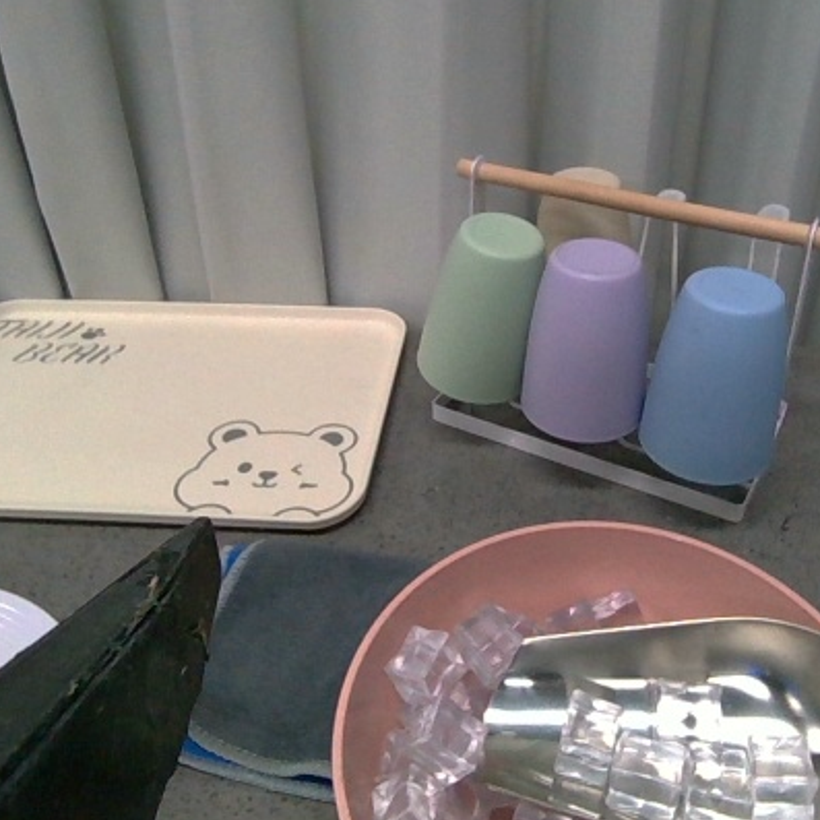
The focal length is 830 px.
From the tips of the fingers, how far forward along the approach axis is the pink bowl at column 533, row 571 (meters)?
Roughly 0.20 meters.
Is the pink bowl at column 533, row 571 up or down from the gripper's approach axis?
Down.
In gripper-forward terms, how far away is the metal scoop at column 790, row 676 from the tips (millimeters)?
Roughly 123 millimeters.
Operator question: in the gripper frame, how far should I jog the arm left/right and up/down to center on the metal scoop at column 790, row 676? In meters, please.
0.11 meters to the right, then 0.18 meters down.
